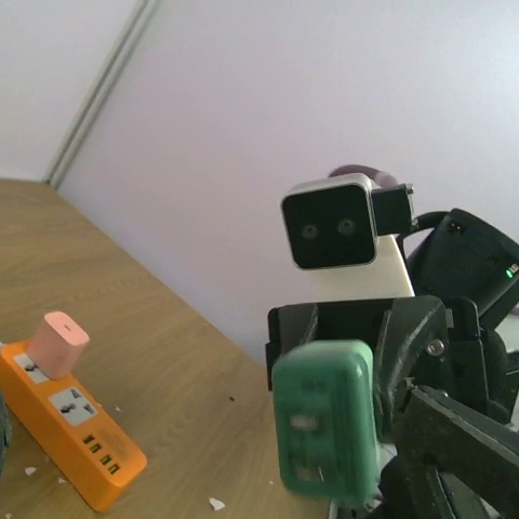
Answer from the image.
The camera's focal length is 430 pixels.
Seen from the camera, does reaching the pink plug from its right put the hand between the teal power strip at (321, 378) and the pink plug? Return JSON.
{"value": "yes"}

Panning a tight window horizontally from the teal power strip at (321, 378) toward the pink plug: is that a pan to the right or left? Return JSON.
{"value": "left"}

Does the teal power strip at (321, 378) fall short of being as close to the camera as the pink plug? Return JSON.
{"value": "no"}

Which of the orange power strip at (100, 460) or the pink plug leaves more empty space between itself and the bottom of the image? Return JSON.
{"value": "the pink plug"}

